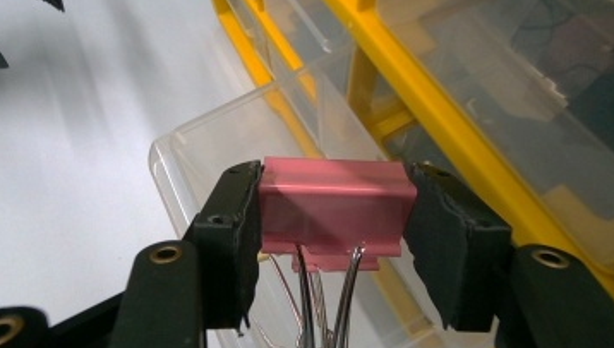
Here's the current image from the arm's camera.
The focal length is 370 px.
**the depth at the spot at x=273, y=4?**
24.8 centimeters, roughly.

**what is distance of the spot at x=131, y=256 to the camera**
Roughly 32.7 centimeters from the viewpoint.

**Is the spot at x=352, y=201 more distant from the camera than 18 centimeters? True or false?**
false

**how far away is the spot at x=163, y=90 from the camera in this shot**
39.8 centimeters or so.

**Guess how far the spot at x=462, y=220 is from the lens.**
Close to 7.2 centimeters.

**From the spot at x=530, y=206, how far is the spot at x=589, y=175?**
My estimate is 1.9 centimeters.

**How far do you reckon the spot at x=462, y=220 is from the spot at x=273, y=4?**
About 22.1 centimeters apart.

